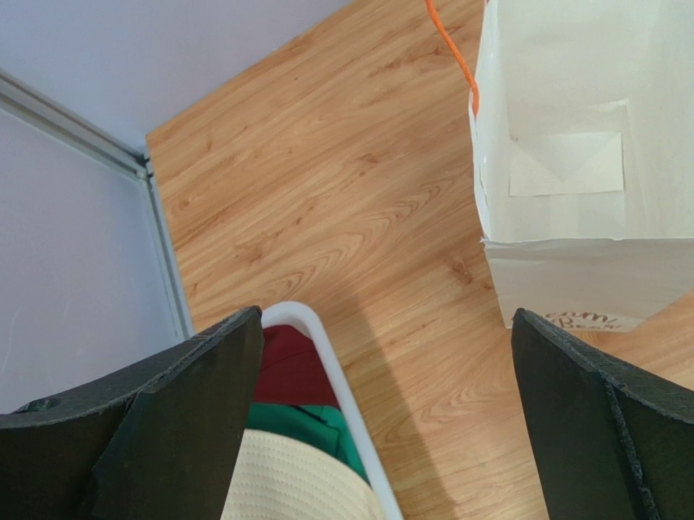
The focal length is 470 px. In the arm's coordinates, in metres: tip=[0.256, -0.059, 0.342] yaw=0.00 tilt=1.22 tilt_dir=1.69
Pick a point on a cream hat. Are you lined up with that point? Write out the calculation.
Cream hat: pixel (288, 487)
Going straight down, the gripper lands at: (499, 390)
Error right in the picture ≈ -0.138 m
Error up in the picture ≈ -0.075 m
Picture right, in the arm's axes = (cos(yaw), sin(yaw)) = (cos(0.00), sin(0.00)) = (1.000, 0.000)
Picture up, in the arm's axes = (-sin(yaw), cos(yaw)) = (0.000, 1.000)
Move = error right · picture right + error up · picture up = -0.138 · (1.000, 0.000) + (-0.075) · (0.000, 1.000) = (-0.138, -0.075) m
New position = tip + move = (0.256, -0.059) + (-0.138, -0.075) = (0.118, -0.134) m
Distance to move = √((-0.138)² + (-0.075)²) = 0.157 m
Lined up (within 0.02 m)? 0.157 ≥ 0.02, so no
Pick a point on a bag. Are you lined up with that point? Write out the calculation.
Bag: pixel (614, 141)
Going straight down, the gripper lands at: (499, 390)
Error right in the picture ≈ 0.134 m
Error up in the picture ≈ 0.244 m
Picture right, in the arm's axes = (cos(yaw), sin(yaw)) = (cos(0.00), sin(0.00)) = (1.000, 0.000)
Picture up, in the arm's axes = (-sin(yaw), cos(yaw)) = (0.000, 1.000)
Move = error right · picture right + error up · picture up = 0.134 · (1.000, 0.000) + 0.244 · (0.000, 1.000) = (0.134, 0.244) m
New position = tip + move = (0.256, -0.059) + (0.134, 0.244) = (0.390, 0.185) m
Distance to move = √(0.134² + 0.244²) = 0.278 m
Lined up (within 0.02 m)? 0.278 ≥ 0.02, so no
